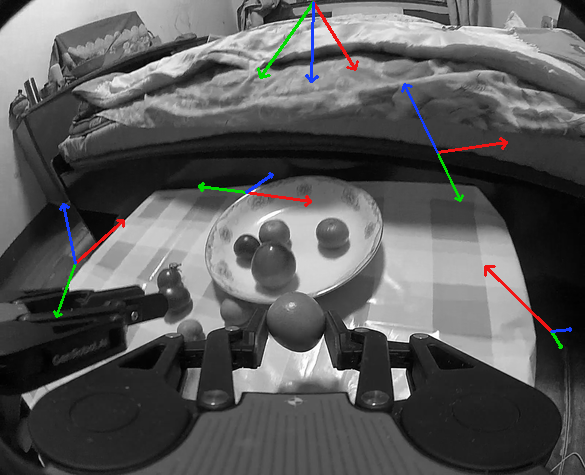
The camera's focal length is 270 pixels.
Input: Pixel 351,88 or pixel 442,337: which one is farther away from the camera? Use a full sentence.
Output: From the camera's viewpoint, the farther of pixel 351,88 and pixel 442,337 is pixel 351,88.
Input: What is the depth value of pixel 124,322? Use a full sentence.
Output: Pixel 124,322 is at a depth of 12.4cm.
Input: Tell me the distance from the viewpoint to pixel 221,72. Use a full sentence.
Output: The camera's distance to pixel 221,72 comes out to 32.7cm.
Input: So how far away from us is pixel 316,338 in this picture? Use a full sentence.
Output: From the lens, pixel 316,338 is about 13.0cm away.
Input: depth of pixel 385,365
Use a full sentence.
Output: The camera's distance to pixel 385,365 comes out to 7.2cm.
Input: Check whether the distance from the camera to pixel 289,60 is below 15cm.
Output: Nope
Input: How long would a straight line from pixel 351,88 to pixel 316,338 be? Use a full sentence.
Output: The actual distance between pixel 351,88 and pixel 316,338 is close to 25.4cm.
